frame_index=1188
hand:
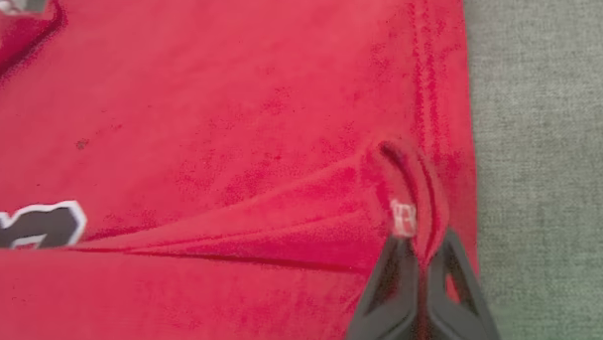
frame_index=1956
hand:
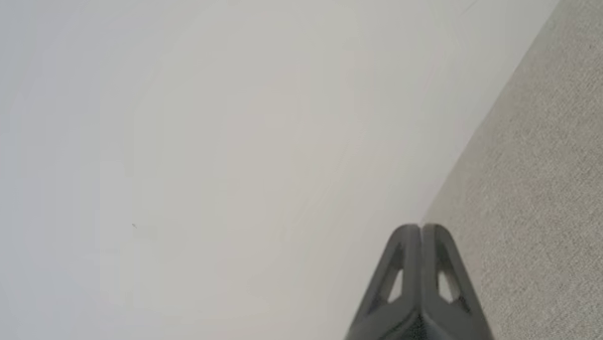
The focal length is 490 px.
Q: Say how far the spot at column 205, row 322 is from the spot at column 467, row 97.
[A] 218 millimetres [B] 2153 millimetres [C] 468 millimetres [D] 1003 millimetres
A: C
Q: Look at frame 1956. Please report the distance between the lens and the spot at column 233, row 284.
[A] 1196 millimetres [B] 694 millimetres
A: B
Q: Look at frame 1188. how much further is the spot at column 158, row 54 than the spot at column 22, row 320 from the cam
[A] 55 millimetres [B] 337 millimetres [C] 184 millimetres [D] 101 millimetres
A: A
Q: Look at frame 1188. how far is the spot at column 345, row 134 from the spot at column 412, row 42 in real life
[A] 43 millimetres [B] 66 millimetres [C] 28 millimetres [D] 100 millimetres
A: A
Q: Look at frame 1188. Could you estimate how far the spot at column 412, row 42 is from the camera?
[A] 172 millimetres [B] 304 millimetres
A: A
